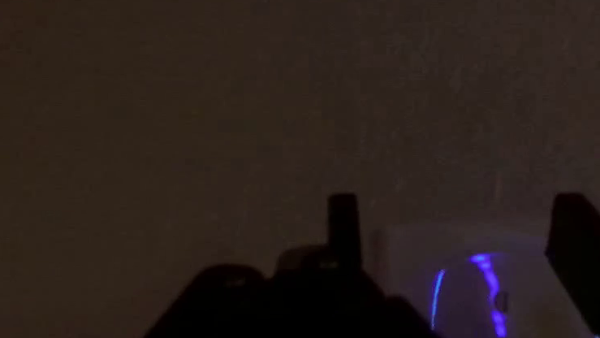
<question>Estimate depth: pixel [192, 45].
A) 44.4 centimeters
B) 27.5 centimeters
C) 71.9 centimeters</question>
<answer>B) 27.5 centimeters</answer>
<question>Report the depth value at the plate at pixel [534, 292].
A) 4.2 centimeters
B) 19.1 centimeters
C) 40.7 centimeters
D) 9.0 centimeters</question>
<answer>B) 19.1 centimeters</answer>
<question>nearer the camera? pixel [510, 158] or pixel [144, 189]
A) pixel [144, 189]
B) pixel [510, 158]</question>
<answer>B) pixel [510, 158]</answer>
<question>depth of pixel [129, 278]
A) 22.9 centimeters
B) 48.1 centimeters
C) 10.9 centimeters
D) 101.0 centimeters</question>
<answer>A) 22.9 centimeters</answer>
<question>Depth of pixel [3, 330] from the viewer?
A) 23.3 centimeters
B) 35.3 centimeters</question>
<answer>A) 23.3 centimeters</answer>
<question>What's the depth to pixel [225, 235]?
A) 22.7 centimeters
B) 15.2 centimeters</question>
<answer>A) 22.7 centimeters</answer>
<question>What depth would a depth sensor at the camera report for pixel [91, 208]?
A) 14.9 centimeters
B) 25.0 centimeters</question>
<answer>B) 25.0 centimeters</answer>
